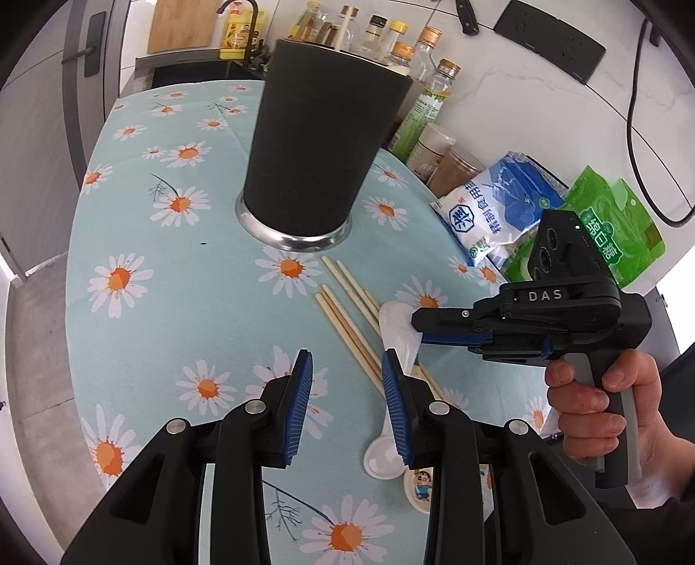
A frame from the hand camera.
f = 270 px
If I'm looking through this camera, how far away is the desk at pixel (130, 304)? about 14.9 centimetres
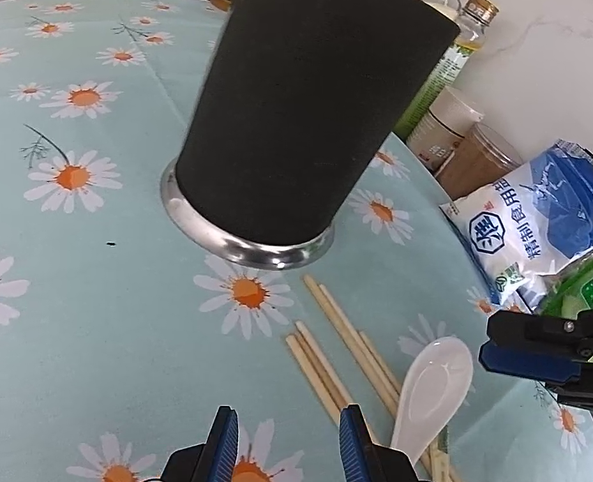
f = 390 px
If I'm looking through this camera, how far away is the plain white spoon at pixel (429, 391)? about 18.6 centimetres
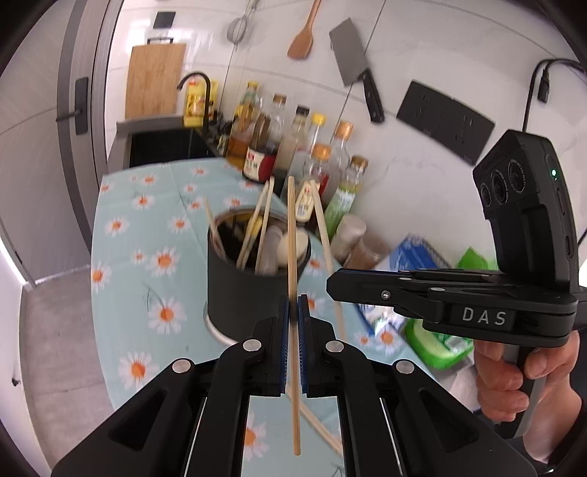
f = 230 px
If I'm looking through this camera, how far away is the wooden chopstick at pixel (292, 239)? about 13.3 centimetres
